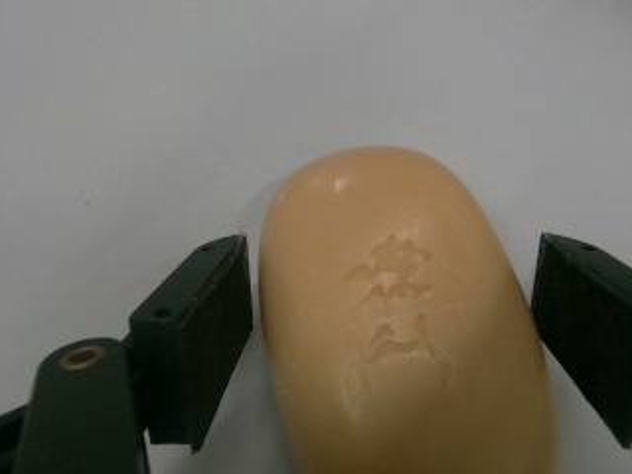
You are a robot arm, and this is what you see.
distance from camera to pixel (297, 208):
10.3 cm
estimated 3D distance, pixel (553, 437) to pixel (42, 356):
11.8 cm
pixel (42, 356) camera range:
11.3 cm
lens-to-pixel (395, 239) distance:
9.4 cm
pixel (500, 68) depth from viewpoint:
14.3 cm
pixel (553, 437) depth value:
7.3 cm
pixel (478, 247) camera distance:
9.4 cm
